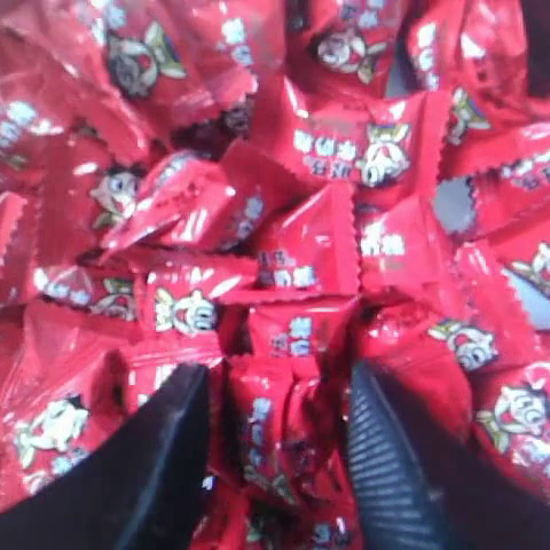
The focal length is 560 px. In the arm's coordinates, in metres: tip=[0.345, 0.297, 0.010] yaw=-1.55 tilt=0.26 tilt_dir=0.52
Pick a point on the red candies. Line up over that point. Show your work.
Red candies: at (275, 423)
Going straight down, the gripper lands at: (279, 400)
Error right in the image ≈ 0.000 m
Error up in the image ≈ -0.001 m
Image right, in the arm's axes = (cos(yaw), sin(yaw)) = (cos(-1.55), sin(-1.55)) = (0.021, -1.000)
Image up, in the arm's axes = (-sin(yaw), cos(yaw)) = (1.000, 0.021)
Move = error right × image right + error up × image up = 0.000 × (0.021, -1.000) + (-0.001) × (1.000, 0.021) = (-0.001, 0.000) m
New position = tip + move = (0.345, 0.297) + (-0.001, 0.000) = (0.344, 0.297) m
Distance to move = √((-0.001)² + 0.000²) = 0.001 m
Lined up before moving (within 0.02 m)? 0.001 < 0.02, so yes
